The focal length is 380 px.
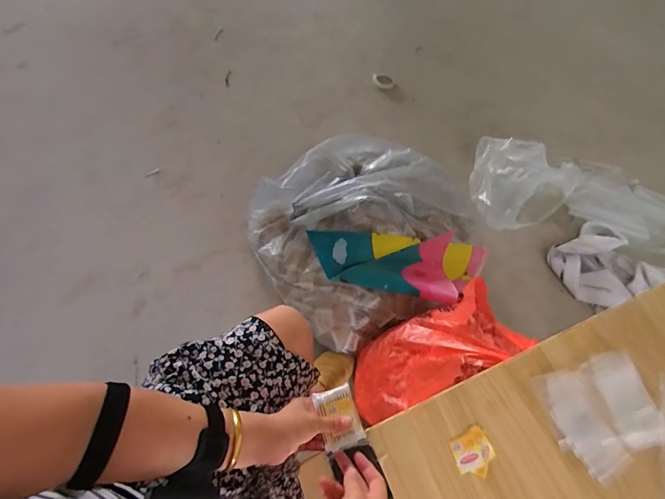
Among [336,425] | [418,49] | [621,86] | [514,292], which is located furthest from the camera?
[621,86]

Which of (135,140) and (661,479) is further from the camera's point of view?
(135,140)

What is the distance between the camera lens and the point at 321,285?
1051 mm

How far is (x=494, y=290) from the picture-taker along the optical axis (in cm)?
123.7

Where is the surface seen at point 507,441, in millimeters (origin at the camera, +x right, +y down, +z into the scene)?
(259, 284, 561)

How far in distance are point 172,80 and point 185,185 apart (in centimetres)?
39.7

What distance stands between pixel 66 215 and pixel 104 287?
0.913ft

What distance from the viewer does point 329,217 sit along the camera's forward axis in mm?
1095

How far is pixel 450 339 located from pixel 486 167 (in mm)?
779

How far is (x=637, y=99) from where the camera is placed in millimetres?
2040

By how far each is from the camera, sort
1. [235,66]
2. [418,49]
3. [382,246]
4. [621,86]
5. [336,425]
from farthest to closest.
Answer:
[621,86] > [418,49] > [235,66] > [382,246] > [336,425]

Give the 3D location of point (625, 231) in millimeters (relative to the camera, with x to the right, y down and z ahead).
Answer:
(1084, -67, 1403)

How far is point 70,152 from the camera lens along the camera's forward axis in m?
1.19

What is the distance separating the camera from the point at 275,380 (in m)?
0.56

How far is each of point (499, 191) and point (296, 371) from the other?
928mm

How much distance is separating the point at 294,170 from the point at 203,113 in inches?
24.04

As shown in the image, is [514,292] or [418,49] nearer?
[514,292]

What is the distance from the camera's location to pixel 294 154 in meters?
1.46

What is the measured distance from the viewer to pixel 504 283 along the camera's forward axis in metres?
1.24

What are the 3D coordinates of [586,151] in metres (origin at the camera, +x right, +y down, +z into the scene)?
(1.176, -0.455, 1.752)

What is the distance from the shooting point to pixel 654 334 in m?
0.65

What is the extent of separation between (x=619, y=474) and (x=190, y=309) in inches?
39.36
